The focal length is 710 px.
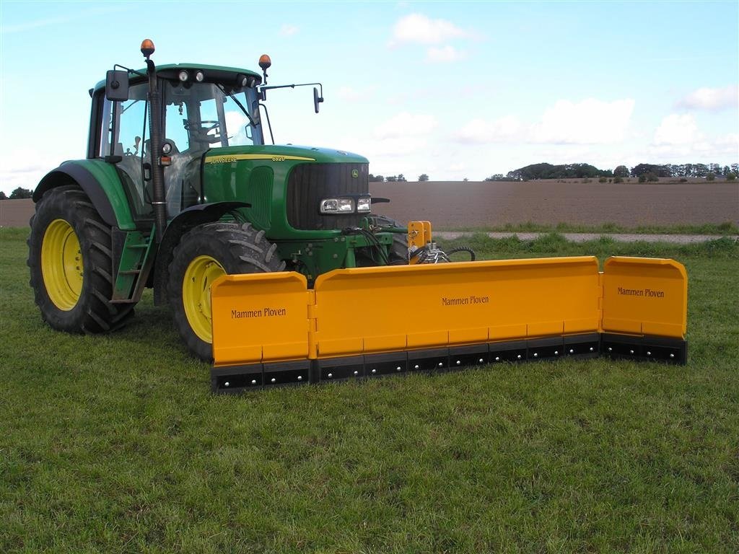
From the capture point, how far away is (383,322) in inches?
208

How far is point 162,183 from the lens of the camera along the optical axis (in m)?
6.50

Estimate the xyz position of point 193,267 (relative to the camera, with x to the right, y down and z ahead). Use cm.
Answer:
(-145, -8, 586)

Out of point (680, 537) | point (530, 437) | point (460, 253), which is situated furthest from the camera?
point (460, 253)

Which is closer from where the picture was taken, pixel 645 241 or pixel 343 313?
pixel 343 313

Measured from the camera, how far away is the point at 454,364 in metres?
5.42

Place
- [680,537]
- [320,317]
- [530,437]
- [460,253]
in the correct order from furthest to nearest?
[460,253] → [320,317] → [530,437] → [680,537]

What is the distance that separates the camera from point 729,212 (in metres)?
29.9

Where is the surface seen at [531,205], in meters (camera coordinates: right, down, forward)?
(8.02, -3.52, 35.34)

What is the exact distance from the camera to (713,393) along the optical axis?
191 inches

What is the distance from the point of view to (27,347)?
6598 millimetres

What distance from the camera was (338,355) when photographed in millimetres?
5160

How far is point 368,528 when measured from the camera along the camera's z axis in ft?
10.2

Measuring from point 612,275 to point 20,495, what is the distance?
4.51 metres

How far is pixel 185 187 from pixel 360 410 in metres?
3.10

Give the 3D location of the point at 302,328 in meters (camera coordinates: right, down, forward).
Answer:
(-0.48, 0.37, 5.05)

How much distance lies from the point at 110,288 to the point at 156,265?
36.6 inches

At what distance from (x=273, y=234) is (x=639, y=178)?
5597 cm

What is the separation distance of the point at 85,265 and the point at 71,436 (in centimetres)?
299

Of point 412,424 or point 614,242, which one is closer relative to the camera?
point 412,424

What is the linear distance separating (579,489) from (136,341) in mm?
4742

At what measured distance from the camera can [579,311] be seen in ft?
19.1

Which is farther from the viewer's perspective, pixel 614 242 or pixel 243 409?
pixel 614 242
